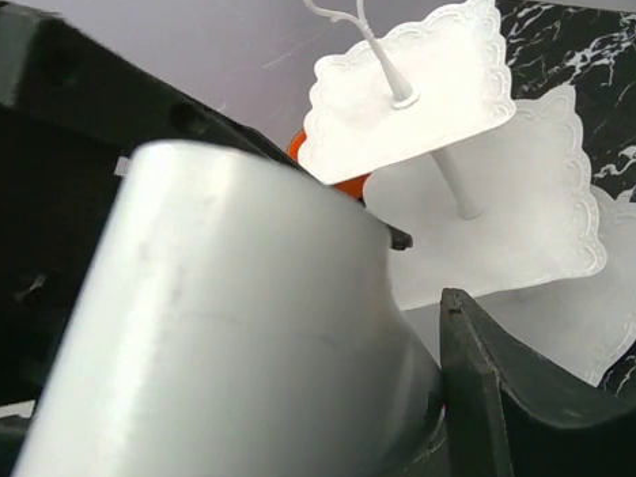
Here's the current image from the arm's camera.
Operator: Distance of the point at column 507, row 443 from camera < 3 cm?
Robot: no
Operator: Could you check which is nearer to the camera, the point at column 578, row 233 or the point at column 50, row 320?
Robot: the point at column 50, row 320
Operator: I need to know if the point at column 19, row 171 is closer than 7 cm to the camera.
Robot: no
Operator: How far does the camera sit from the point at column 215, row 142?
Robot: 16.3 cm
